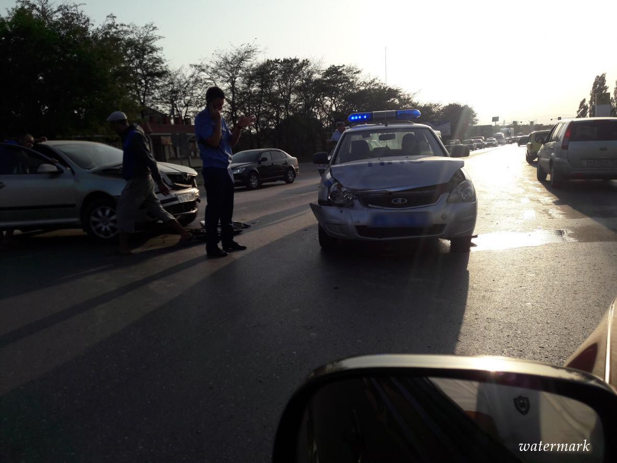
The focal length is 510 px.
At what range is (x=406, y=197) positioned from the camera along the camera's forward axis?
18.3 feet

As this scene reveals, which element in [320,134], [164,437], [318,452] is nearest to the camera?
[318,452]

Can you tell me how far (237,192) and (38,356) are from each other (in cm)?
1428

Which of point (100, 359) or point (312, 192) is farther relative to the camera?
point (312, 192)

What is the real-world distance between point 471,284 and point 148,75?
4570 cm

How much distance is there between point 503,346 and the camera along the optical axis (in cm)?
336

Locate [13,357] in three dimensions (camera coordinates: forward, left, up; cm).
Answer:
(363, 209, -89)

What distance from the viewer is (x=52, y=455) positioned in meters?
2.39

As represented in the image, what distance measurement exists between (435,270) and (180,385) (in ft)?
10.8

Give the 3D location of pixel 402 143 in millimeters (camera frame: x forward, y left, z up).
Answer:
(7145, -1320, 1236)

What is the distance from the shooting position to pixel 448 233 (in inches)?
221

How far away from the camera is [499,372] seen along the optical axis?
1.02 m

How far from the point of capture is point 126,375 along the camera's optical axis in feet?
10.6

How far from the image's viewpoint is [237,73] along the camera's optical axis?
46.1 metres

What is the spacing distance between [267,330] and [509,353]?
172cm

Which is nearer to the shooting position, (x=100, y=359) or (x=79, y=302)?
(x=100, y=359)

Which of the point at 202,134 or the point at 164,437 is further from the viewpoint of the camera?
the point at 202,134

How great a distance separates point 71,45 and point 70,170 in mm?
19418

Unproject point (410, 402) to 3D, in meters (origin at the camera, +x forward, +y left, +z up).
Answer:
(1.11, -0.22, -0.37)

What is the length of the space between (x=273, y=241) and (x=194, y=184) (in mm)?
2171

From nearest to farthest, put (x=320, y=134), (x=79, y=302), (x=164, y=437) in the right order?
1. (x=164, y=437)
2. (x=79, y=302)
3. (x=320, y=134)

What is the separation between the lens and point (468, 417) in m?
1.09

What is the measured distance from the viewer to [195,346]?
366 centimetres
